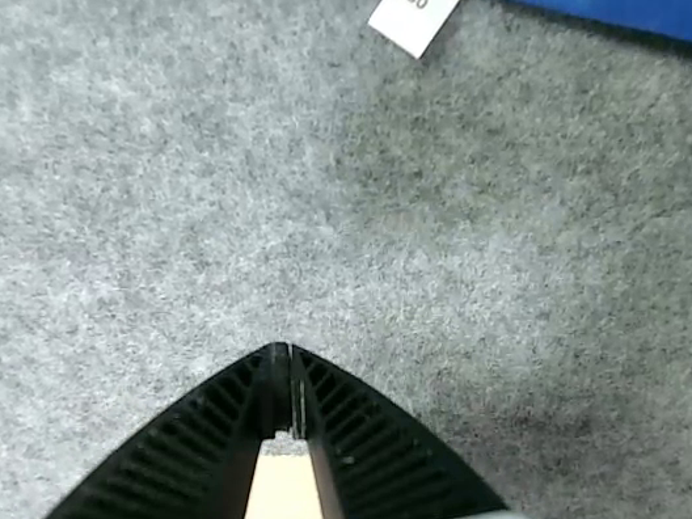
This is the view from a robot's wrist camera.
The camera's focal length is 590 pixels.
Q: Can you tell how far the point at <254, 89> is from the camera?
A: 13.9 centimeters
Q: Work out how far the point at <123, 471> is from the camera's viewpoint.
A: 8.7 centimeters
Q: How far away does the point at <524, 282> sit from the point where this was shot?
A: 15.8 centimeters
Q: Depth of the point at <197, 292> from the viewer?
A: 15.8 centimeters
